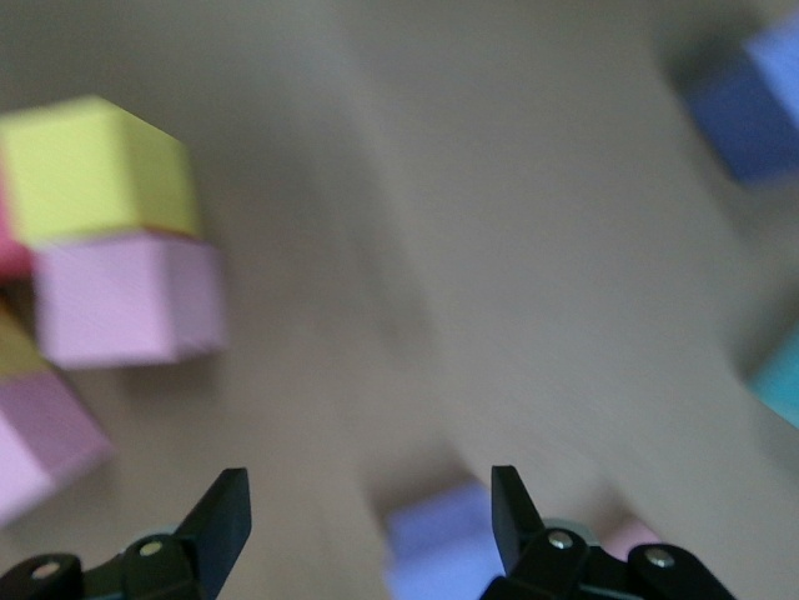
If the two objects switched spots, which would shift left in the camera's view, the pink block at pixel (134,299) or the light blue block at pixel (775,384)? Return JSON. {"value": "the light blue block"}
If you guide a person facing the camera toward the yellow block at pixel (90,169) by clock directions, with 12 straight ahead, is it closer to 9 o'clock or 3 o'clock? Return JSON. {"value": "3 o'clock"}
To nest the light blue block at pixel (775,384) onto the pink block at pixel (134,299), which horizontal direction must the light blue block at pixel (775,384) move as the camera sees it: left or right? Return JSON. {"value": "left"}
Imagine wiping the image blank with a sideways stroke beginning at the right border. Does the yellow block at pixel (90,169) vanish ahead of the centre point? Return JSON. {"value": "no"}
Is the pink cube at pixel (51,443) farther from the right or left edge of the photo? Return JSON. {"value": "right"}
